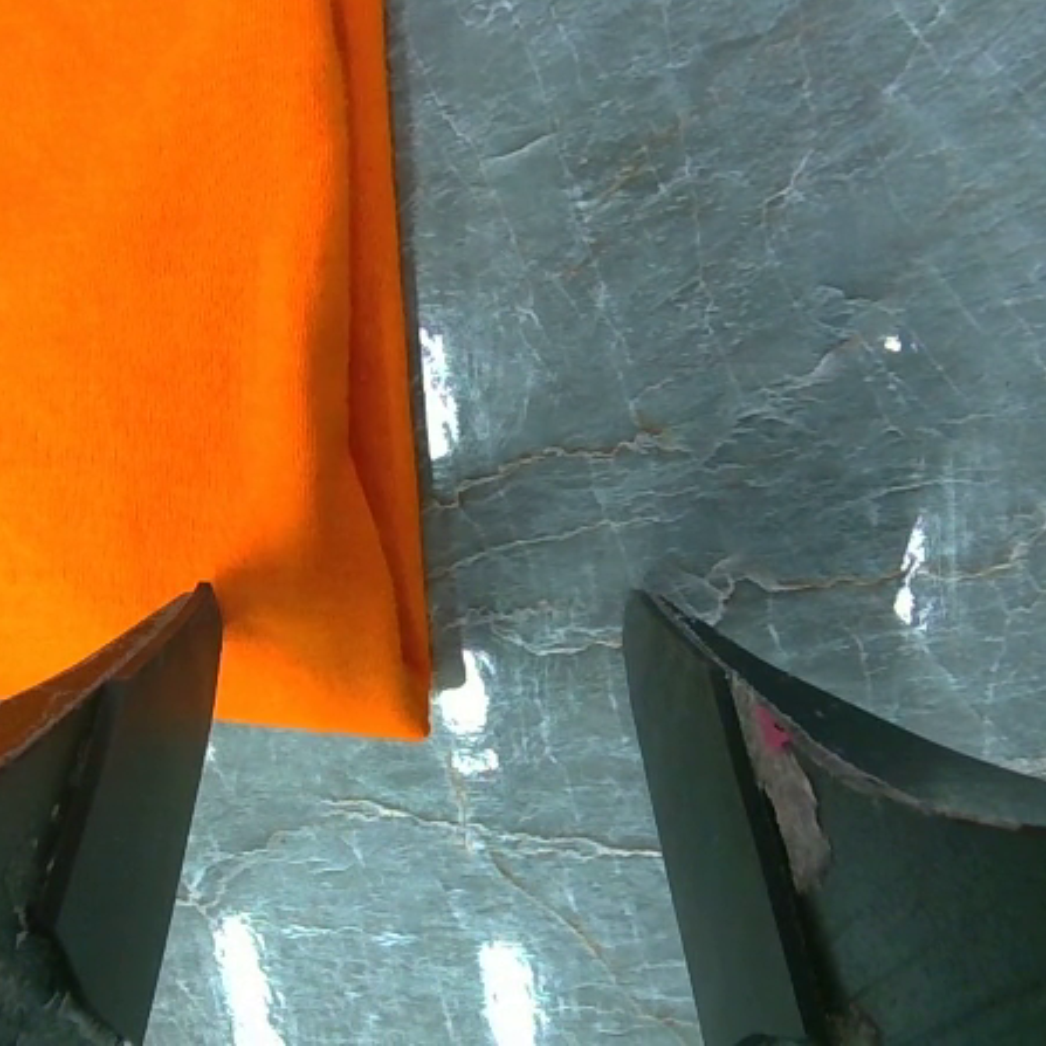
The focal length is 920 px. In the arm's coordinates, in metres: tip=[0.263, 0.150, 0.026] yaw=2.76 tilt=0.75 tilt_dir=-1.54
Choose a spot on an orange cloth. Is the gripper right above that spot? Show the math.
Orange cloth: at (50, 333)
Going straight down, the gripper lands at: (446, 592)
Error right in the image ≈ -0.062 m
Error up in the image ≈ 0.045 m
Image right, in the arm's axes = (cos(yaw), sin(yaw)) = (cos(2.76), sin(2.76)) = (-0.928, 0.372)
Image up, in the arm's axes = (-sin(yaw), cos(yaw)) = (-0.372, -0.928)
Move = error right × image right + error up × image up = -0.062 × (-0.928, 0.372) + 0.045 × (-0.372, -0.928) = (0.041, -0.065) m
New position = tip + move = (0.263, 0.150) + (0.041, -0.065) = (0.304, 0.085) m
Length of the move = √(0.041² + (-0.065)²) = 0.077 m
Lined up (within 0.02 m)? 0.077 ≥ 0.02, so no
